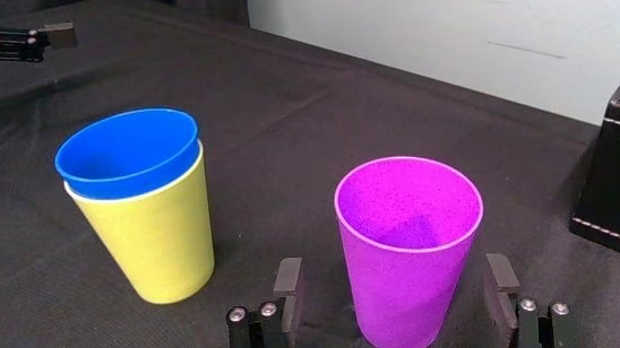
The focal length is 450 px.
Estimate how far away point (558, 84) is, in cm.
66.4
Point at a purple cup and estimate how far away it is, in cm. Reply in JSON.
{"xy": [407, 211], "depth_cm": 23.2}
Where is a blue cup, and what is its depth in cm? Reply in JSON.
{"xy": [132, 153], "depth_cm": 24.5}
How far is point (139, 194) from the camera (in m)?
0.197
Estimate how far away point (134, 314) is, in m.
0.239
